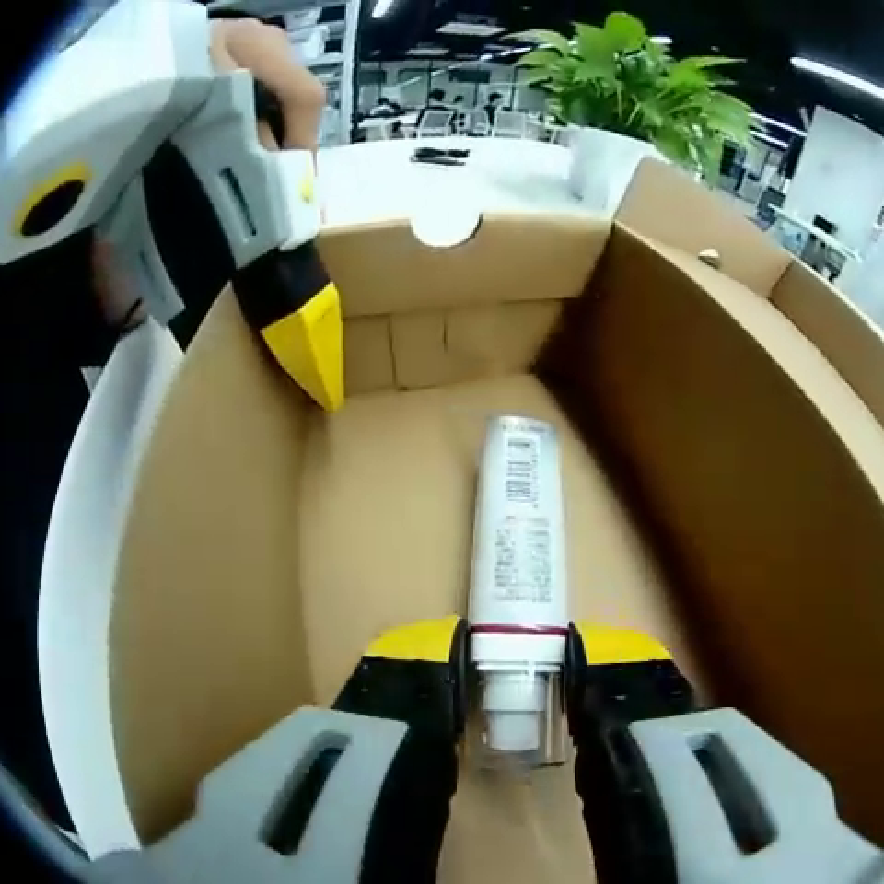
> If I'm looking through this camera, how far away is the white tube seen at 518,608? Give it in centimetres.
approximately 10.5 centimetres
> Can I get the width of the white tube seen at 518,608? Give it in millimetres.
approximately 29 millimetres
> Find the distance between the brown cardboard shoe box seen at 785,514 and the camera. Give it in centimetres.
approximately 9.5 centimetres
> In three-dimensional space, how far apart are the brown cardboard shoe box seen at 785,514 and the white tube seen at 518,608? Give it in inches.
approximately 3.4 inches
